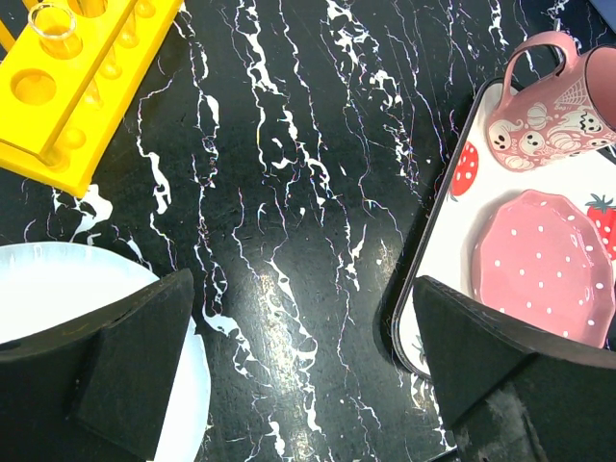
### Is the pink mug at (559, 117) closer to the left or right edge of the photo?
right

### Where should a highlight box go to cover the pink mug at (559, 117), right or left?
right

